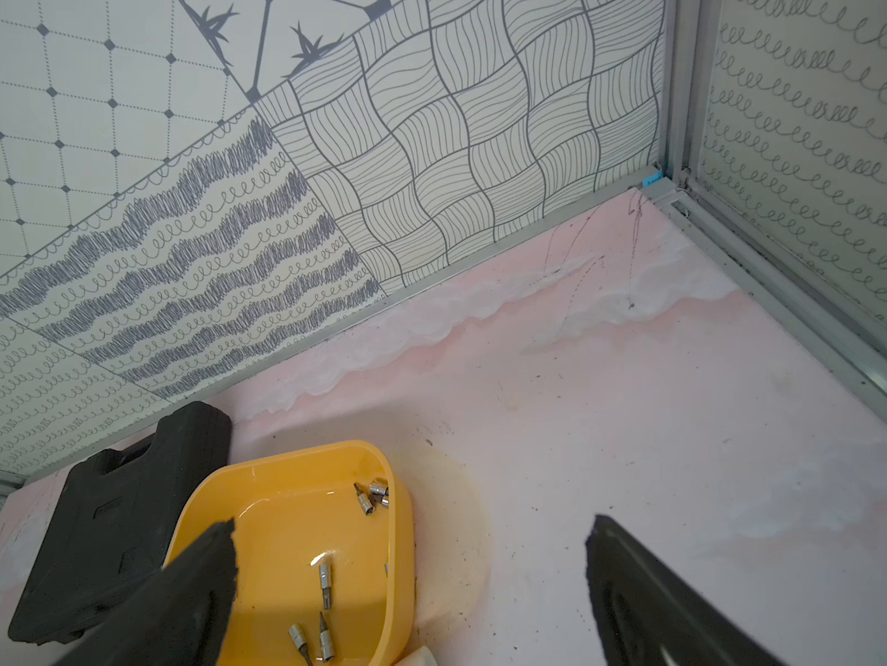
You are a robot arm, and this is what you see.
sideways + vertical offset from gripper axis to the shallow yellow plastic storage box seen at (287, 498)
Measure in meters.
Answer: 0.132 meters left, 0.249 meters down
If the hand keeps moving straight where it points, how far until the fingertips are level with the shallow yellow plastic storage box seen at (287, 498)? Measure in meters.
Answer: 0.220 meters
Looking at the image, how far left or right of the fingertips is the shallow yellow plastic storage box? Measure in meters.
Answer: 0.132 meters left
